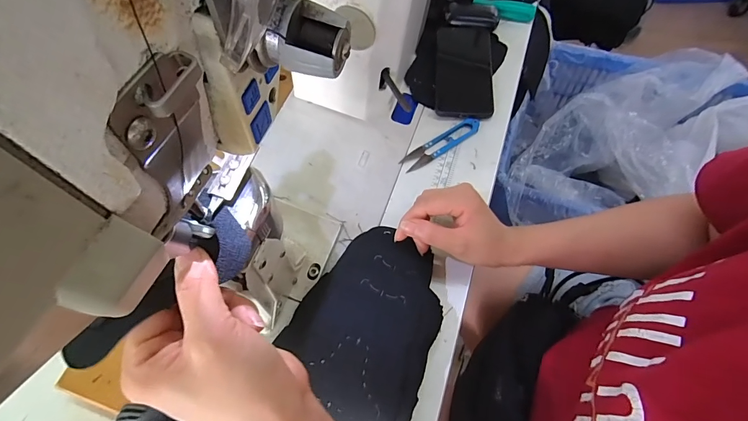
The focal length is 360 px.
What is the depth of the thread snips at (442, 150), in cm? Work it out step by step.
Edges: (402, 163), (477, 119)
True size ≈ 11.4 cm
Apparent size = √((477 − 402)² + (163 − 119)²) = 87 px
Depth = focal length × true size / apparent size = 360 × 11.4 / 87 = 47.2 cm
